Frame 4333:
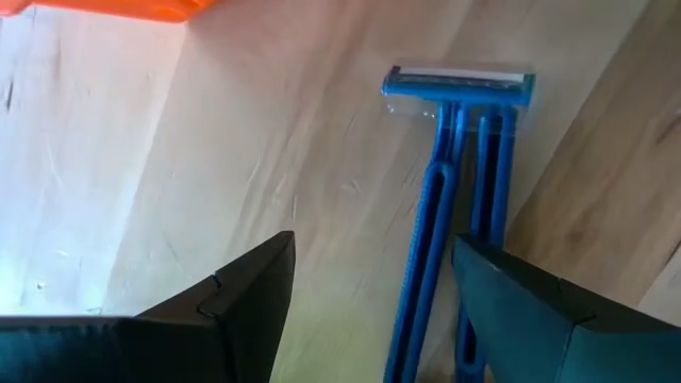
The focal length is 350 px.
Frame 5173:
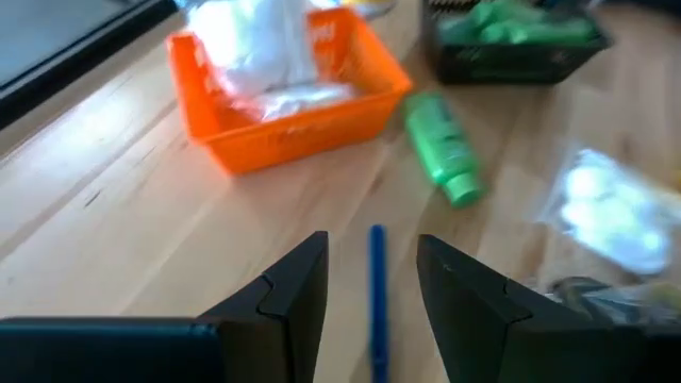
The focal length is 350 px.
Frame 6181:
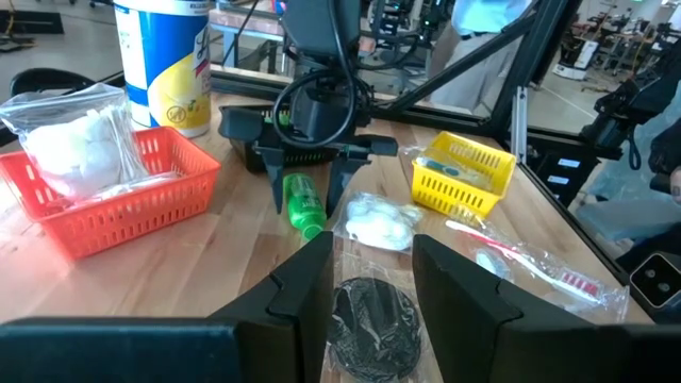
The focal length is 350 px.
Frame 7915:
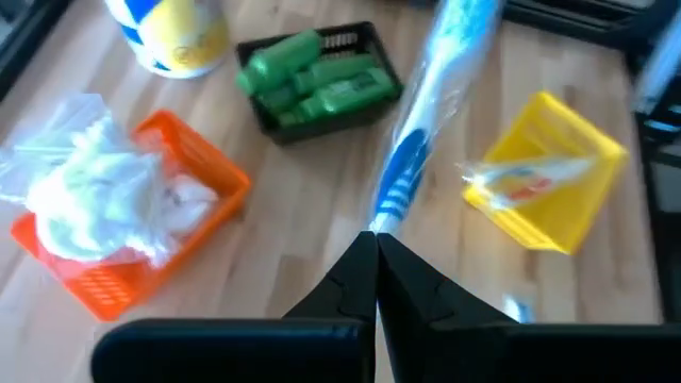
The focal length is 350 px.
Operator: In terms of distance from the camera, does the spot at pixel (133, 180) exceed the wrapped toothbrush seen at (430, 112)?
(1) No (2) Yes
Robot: 2
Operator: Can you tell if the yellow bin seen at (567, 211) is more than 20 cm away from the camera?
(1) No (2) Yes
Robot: 2
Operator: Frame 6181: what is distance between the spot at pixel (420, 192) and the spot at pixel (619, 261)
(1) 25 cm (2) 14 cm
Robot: 1
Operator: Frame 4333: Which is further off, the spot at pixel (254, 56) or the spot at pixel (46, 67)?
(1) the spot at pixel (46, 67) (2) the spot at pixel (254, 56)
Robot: 1
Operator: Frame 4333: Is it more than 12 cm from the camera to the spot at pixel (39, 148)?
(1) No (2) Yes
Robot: 2
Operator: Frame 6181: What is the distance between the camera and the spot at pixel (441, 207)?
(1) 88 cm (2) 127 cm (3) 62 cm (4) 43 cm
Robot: 4
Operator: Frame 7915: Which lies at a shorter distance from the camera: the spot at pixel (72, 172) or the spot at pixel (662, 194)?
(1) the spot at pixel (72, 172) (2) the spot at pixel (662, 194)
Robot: 1
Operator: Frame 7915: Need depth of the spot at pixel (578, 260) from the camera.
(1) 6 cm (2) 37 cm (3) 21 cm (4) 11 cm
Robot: 2
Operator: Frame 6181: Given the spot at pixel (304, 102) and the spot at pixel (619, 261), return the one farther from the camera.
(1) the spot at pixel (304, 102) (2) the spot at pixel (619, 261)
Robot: 2
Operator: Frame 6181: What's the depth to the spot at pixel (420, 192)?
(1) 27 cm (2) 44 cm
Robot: 2
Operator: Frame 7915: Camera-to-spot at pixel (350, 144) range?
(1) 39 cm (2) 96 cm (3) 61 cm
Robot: 1
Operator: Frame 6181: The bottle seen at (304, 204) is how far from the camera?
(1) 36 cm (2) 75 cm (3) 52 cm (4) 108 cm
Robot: 1
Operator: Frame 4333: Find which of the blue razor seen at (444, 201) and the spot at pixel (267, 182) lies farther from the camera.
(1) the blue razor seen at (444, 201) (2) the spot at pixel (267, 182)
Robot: 2
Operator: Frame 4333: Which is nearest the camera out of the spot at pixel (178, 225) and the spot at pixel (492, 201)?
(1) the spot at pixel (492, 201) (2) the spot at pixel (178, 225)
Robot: 1
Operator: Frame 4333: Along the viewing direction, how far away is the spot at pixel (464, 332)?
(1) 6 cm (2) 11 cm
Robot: 2
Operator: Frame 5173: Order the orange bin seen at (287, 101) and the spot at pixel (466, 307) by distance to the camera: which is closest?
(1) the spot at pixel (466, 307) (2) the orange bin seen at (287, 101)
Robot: 1
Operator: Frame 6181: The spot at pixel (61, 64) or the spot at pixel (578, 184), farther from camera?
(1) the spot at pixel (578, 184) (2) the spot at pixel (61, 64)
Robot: 2
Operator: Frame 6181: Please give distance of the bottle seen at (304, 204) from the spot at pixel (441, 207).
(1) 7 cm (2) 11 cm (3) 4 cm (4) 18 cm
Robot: 4
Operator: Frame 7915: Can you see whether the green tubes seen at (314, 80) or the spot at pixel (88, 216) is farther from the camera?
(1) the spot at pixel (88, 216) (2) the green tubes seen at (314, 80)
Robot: 2
